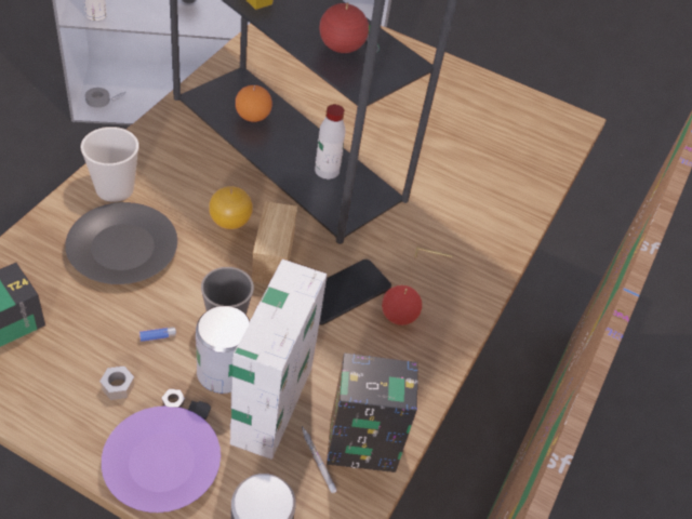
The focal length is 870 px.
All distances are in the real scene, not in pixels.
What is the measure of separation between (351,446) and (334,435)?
1.31 inches

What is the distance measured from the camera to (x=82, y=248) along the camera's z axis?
1.339m

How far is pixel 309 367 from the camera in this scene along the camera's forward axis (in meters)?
1.228

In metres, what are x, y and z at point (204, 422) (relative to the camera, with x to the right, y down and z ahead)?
(-0.188, 0.217, 1.162)

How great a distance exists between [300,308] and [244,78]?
737 millimetres

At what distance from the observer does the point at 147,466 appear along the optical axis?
1.126m

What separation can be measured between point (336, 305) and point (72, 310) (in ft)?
1.273

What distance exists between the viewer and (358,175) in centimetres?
151.9

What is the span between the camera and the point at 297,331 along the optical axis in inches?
40.64

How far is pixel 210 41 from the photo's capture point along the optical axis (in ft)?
8.507

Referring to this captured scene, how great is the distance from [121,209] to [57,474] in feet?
1.476

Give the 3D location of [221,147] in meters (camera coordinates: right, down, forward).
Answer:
(-0.220, -0.197, 1.534)

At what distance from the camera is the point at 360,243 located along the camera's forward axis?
4.674ft

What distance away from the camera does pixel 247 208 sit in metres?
1.380

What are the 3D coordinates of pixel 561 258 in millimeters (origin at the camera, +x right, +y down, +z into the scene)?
(575, -1, 2323)

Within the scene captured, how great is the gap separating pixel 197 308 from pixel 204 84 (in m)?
0.518

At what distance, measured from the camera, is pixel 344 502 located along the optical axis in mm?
1130

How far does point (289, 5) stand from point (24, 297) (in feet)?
1.925
